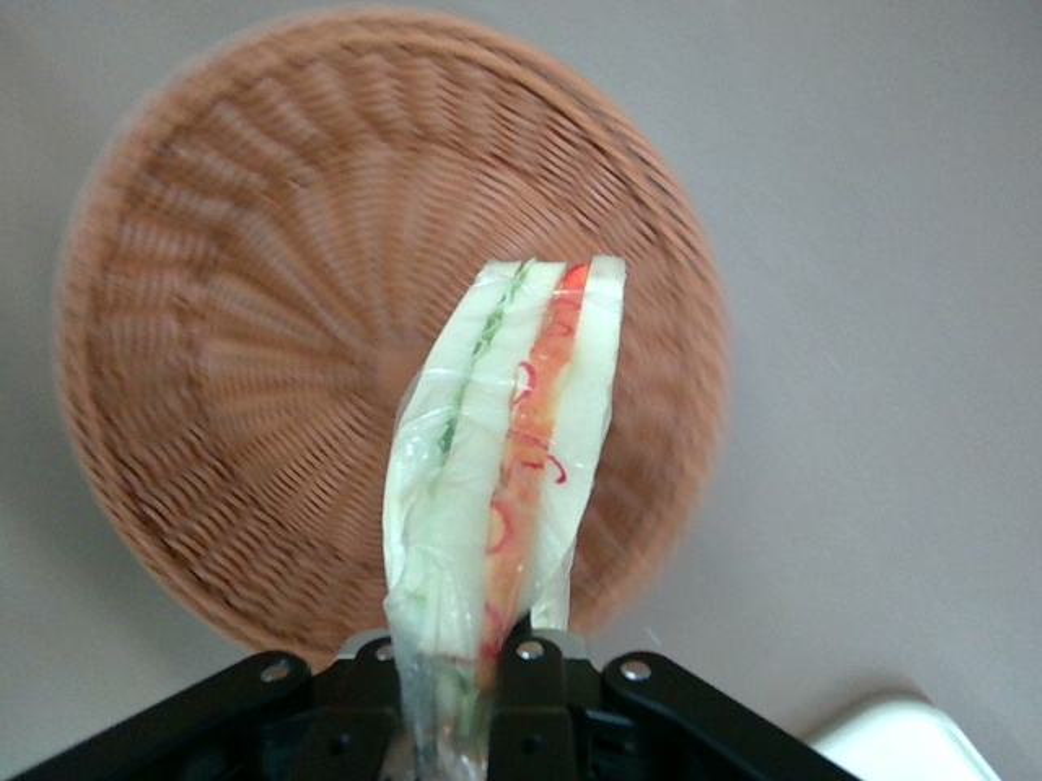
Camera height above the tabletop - 32 cm
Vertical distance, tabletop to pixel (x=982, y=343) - 0 cm
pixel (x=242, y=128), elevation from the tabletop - 4 cm
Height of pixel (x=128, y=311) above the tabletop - 4 cm
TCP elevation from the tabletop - 17 cm
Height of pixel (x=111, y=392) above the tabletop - 5 cm
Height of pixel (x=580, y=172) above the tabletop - 3 cm
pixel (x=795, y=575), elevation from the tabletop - 0 cm
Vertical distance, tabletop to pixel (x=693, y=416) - 5 cm
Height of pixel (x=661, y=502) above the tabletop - 5 cm
